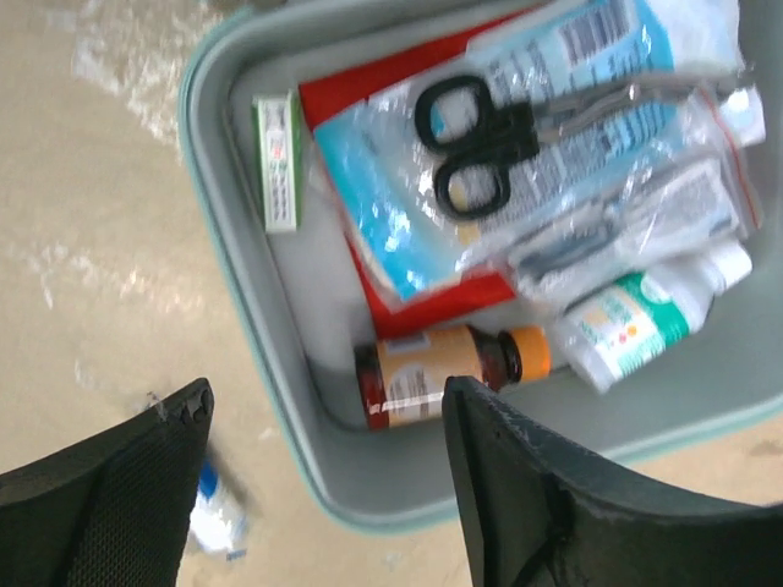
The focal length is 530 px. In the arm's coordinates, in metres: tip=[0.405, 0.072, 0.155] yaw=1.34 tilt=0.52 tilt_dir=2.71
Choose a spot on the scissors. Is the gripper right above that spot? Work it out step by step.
Scissors: pixel (518, 127)
Going straight down, the gripper lands at: (318, 263)
Error right in the picture ≈ 0.081 m
Error up in the picture ≈ 0.069 m
Picture right, in the arm's axes = (cos(yaw), sin(yaw)) = (cos(1.34), sin(1.34)) = (0.229, 0.973)
Picture up, in the arm's axes = (-sin(yaw), cos(yaw)) = (-0.973, 0.229)
Move = error right · picture right + error up · picture up = 0.081 · (0.229, 0.973) + 0.069 · (-0.973, 0.229) = (-0.049, 0.095) m
Goal = tip + move = (0.405, 0.072) + (-0.049, 0.095) = (0.356, 0.167) m
Distance to move = √((-0.049)² + 0.095²) = 0.107 m
Lined up (within 0.02 m)? 0.107 ≥ 0.02, so no
